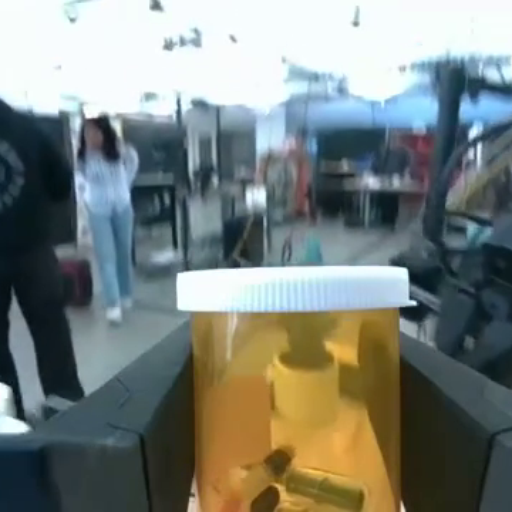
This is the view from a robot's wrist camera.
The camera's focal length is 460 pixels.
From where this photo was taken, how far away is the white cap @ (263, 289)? 8.2 centimetres
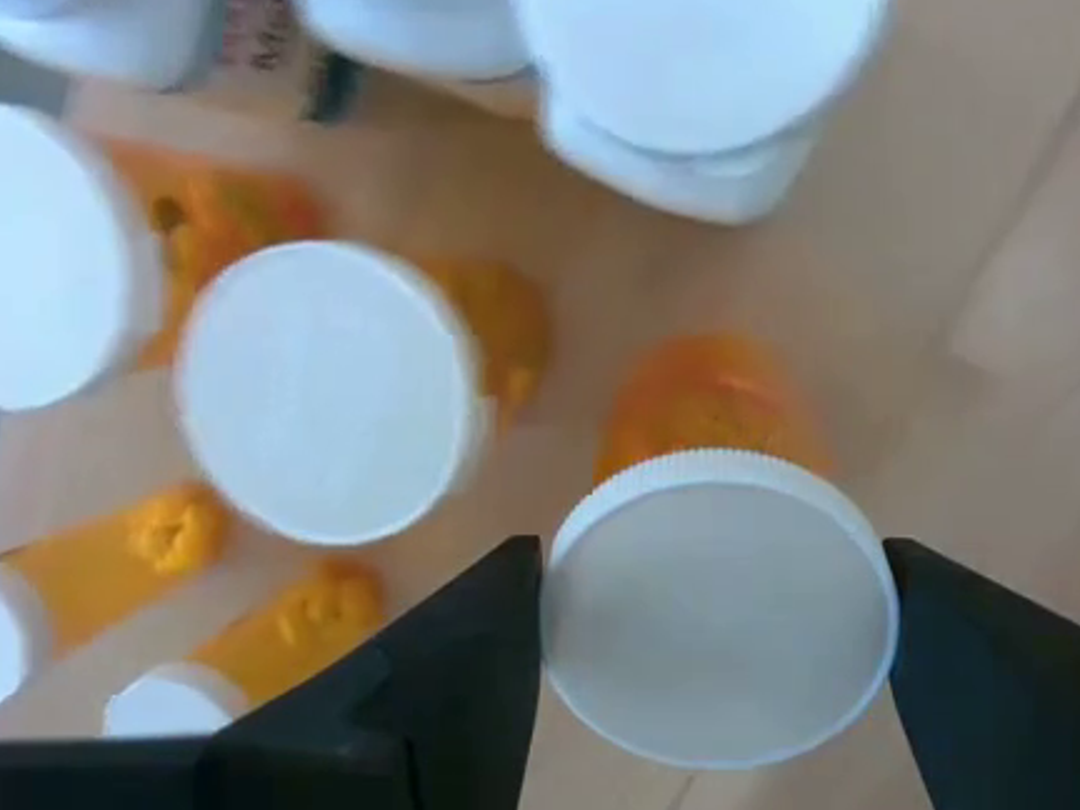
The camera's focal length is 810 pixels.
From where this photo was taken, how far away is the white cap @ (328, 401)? 11.7 centimetres
